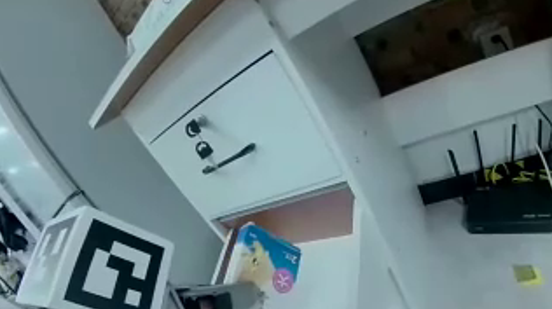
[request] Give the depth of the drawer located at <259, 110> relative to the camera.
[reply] 33.9 centimeters.
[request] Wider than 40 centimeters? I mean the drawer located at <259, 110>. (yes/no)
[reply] No.
